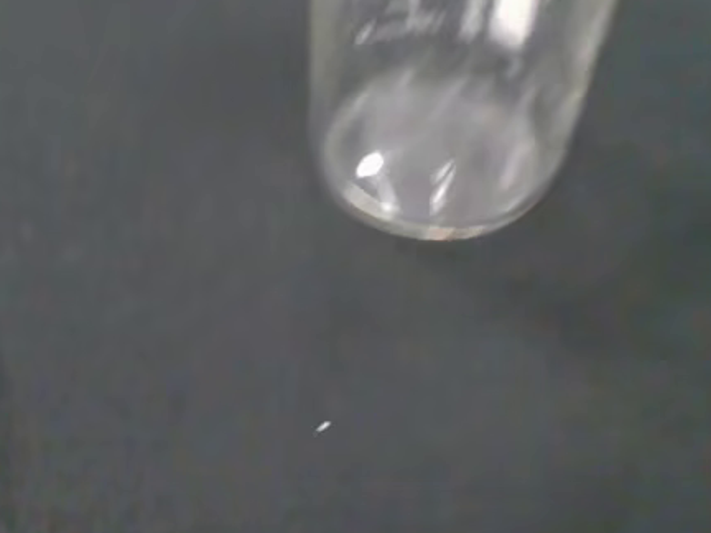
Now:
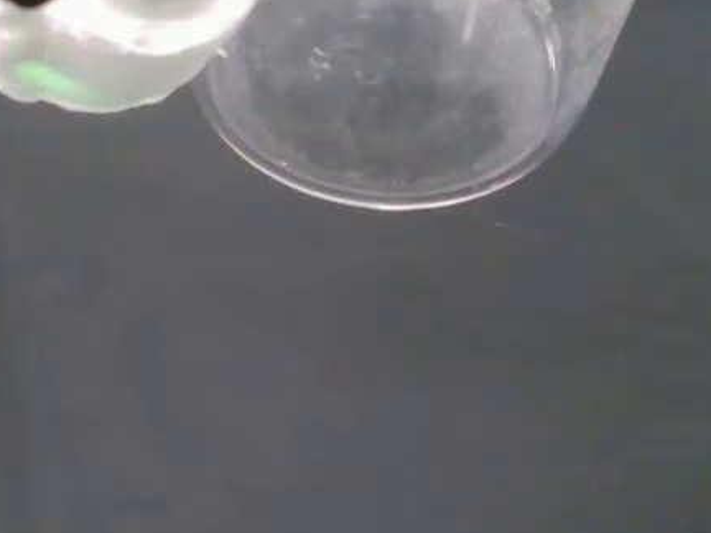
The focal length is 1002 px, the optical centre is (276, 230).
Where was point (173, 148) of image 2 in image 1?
out of view
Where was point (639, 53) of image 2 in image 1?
out of view
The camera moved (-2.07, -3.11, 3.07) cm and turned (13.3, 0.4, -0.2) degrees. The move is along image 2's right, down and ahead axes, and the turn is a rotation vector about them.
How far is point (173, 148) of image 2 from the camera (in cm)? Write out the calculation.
Match in image 1: out of view, so can't triangulate
Depth by eye: about 37.3 cm
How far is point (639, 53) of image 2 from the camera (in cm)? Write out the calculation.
Match in image 1: out of view, so can't triangulate
Depth by eye: about 44.0 cm
